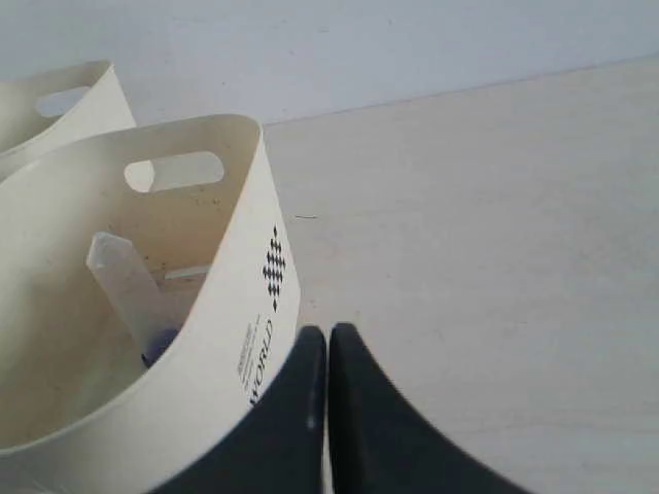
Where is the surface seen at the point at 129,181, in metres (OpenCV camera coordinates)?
(-0.156, -0.035, 0.401)

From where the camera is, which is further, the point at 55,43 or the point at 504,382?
the point at 55,43

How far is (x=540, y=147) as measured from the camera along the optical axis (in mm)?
501

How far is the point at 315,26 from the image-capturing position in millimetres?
608

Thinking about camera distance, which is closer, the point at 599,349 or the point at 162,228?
the point at 599,349

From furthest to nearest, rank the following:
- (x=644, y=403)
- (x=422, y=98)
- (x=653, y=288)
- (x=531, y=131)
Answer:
1. (x=422, y=98)
2. (x=531, y=131)
3. (x=653, y=288)
4. (x=644, y=403)

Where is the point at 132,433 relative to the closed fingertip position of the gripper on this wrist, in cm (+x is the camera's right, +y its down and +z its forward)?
(-6.9, 4.2, 6.1)

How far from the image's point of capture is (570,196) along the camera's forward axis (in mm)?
430

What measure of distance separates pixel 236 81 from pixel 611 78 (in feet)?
1.478

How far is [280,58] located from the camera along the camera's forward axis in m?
0.635

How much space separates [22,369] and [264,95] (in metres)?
0.430

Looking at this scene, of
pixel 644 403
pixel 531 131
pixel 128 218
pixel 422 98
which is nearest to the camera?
pixel 644 403

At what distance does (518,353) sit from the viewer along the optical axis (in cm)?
31.5

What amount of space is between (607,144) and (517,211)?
13.3 cm

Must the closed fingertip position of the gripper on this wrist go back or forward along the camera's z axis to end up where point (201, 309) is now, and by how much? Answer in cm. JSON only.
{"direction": "forward", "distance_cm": 8.1}

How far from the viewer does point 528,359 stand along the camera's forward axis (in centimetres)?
31.0

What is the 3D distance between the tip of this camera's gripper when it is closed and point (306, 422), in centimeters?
4.3

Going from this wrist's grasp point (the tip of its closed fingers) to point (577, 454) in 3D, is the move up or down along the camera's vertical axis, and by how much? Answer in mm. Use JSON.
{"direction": "down", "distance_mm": 84}

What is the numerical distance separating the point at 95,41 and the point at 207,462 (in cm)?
69.7

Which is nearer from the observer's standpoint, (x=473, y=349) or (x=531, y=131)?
(x=473, y=349)

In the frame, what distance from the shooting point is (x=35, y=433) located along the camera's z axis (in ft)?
1.095

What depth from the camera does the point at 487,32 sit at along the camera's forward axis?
1.950 ft

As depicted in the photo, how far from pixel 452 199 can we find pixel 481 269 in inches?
3.84

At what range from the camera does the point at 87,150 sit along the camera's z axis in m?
0.384

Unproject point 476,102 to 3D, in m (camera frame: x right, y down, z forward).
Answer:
(0.178, -0.148, 0.611)

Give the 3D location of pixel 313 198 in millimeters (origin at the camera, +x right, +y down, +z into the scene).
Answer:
(-14, -28, 507)

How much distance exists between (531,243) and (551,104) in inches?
9.81
